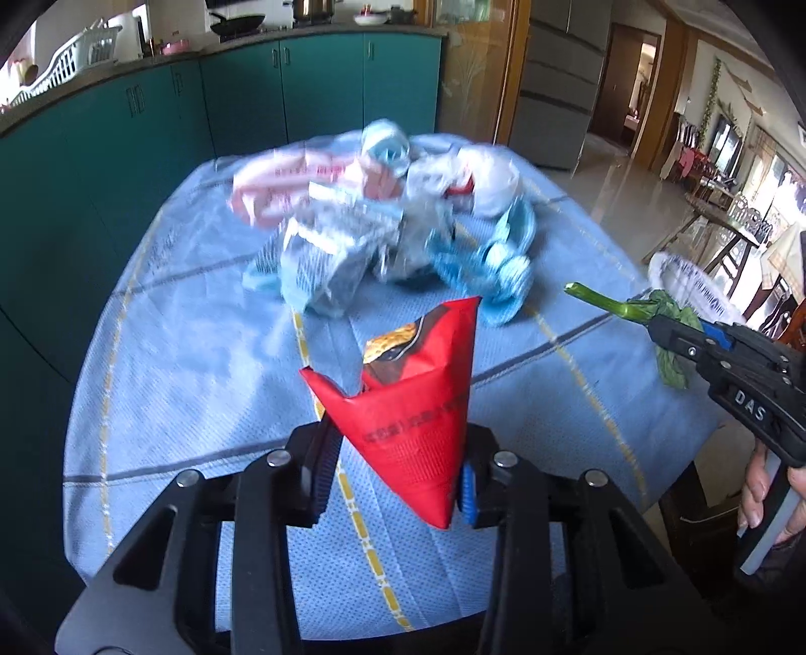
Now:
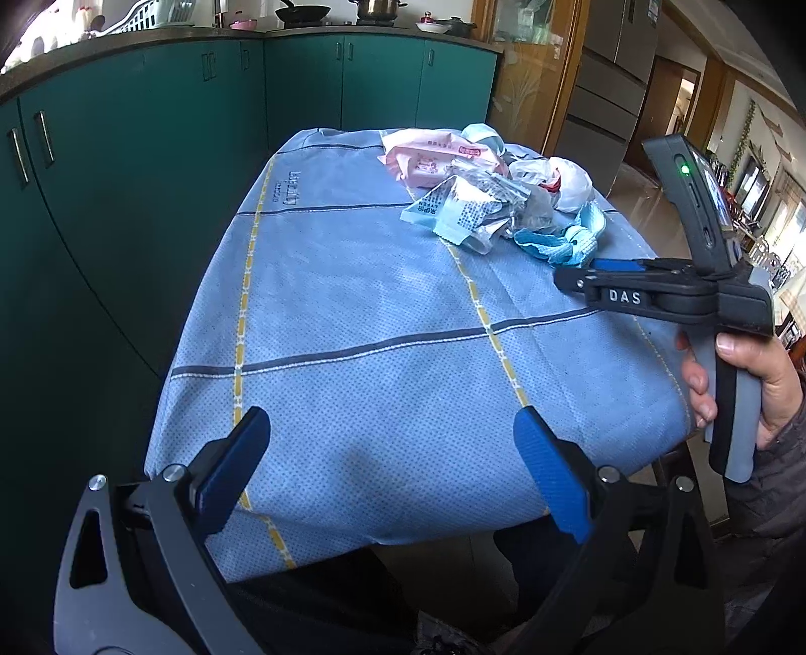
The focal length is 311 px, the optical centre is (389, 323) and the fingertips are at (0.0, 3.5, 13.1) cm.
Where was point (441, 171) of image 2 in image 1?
[295, 206]
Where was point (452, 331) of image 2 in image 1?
[276, 440]
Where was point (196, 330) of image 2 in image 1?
[73, 441]
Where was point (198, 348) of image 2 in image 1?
[75, 458]
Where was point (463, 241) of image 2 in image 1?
[308, 305]
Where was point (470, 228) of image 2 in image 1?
[310, 289]
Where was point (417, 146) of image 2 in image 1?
[263, 181]
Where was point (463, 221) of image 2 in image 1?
[301, 281]
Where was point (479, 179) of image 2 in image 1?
[317, 219]
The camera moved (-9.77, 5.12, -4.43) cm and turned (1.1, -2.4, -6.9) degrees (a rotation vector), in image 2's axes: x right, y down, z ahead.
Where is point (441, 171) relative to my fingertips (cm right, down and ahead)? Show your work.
Same point in image 1: (295, 206)
Lens distortion: too large to triangulate
Depth ≈ 25.7 cm
Right of the camera ≈ 4.7 cm
Down from the camera ≈ -13.9 cm
Offset = (right, down, depth) - fingertips = (4.7, -13.9, 25.7) - (0.0, 3.5, 13.1) = (4.7, -17.4, 12.6) cm
Between the fingers? no
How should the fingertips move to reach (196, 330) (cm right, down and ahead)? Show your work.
Same point in image 1: (73, 441)
Lens distortion: too large to triangulate
Depth ≈ 16.5 cm
Right of the camera ≈ -12.0 cm
Down from the camera ≈ 0.4 cm
Offset = (right, down, depth) - fingertips = (-12.0, 0.4, 16.5) - (0.0, 3.5, 13.1) = (-12.0, -3.1, 3.4) cm
Between the fingers? no
